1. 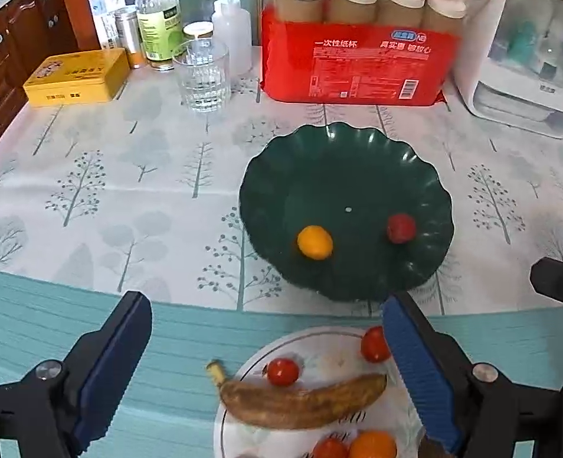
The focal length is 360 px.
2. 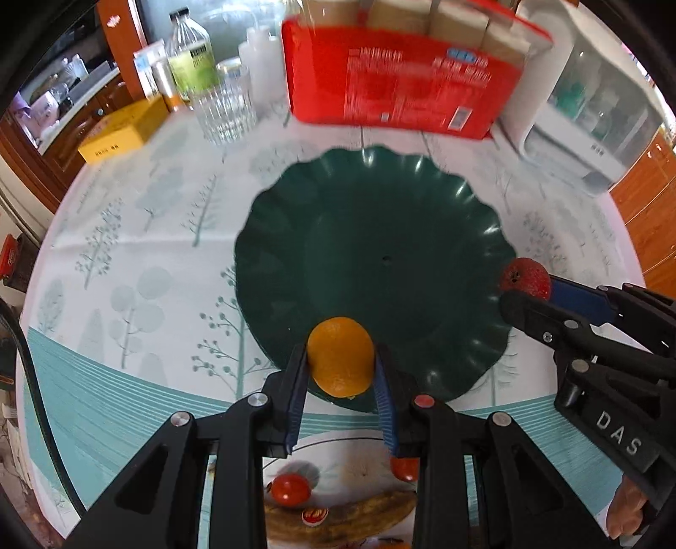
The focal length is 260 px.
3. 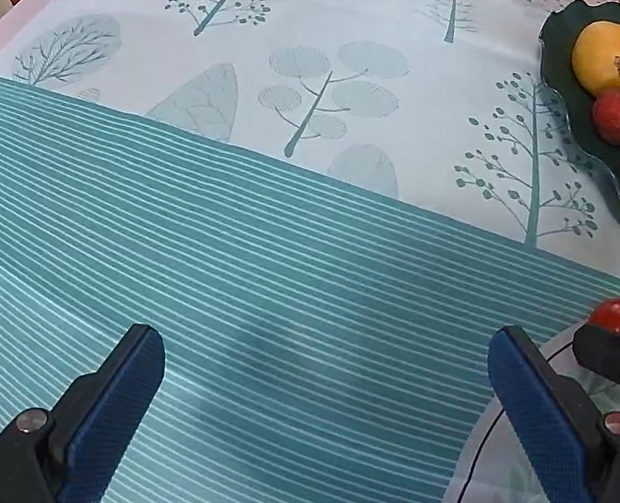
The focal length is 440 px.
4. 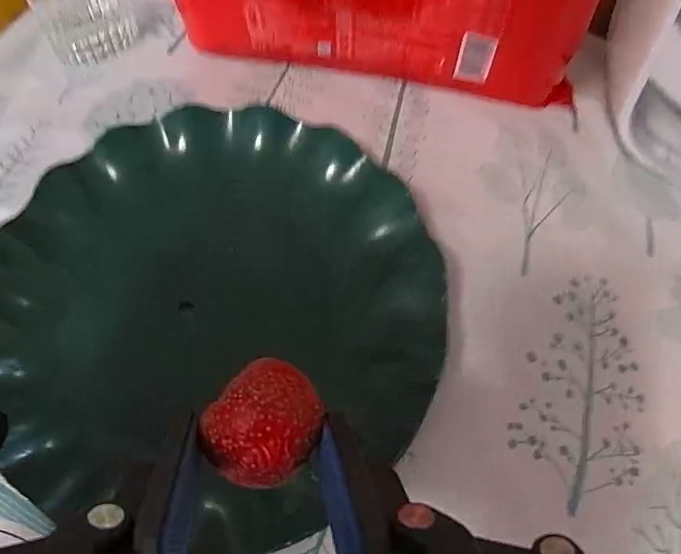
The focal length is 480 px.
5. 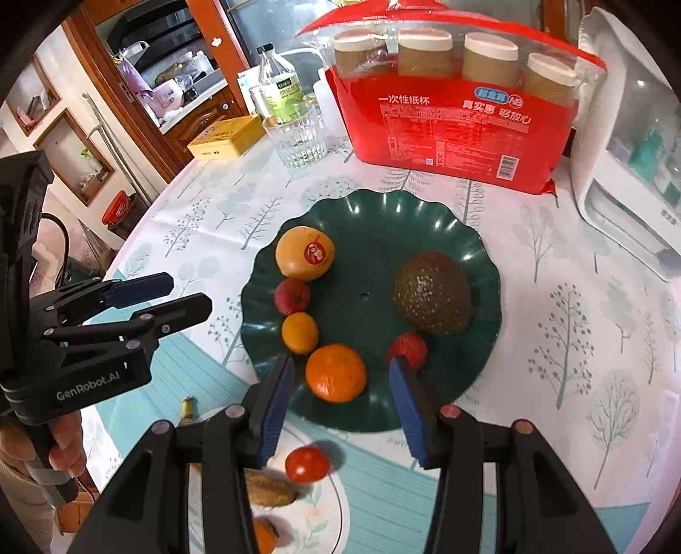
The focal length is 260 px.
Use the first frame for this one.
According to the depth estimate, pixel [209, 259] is 0.375m from the camera.
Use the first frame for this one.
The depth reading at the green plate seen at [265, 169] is 0.421m.
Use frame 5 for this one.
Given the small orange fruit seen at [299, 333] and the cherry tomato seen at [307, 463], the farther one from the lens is the small orange fruit.
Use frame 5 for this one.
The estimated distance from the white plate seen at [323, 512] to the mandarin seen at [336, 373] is 0.133m.
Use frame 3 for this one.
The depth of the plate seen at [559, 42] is 0.227m.
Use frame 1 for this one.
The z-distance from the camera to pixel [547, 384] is 0.294m.
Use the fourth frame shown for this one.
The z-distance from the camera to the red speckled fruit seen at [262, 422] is 0.107m.
